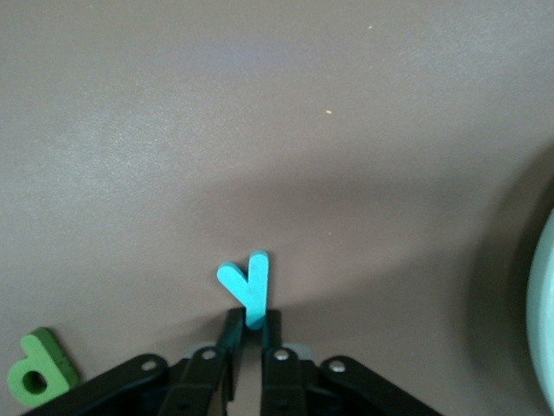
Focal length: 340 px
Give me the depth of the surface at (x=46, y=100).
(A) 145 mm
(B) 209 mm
(A) 145 mm
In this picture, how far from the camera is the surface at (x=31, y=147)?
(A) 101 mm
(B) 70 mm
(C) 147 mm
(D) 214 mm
(C) 147 mm
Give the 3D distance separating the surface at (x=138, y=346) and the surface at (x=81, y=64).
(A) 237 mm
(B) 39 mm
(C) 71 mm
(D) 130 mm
(D) 130 mm
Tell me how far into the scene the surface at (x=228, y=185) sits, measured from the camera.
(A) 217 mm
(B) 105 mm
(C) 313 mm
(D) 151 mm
(D) 151 mm
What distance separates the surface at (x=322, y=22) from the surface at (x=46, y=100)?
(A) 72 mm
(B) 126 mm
(B) 126 mm
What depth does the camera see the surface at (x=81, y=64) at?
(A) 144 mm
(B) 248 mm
(A) 144 mm
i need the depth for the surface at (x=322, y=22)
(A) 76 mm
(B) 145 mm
(B) 145 mm
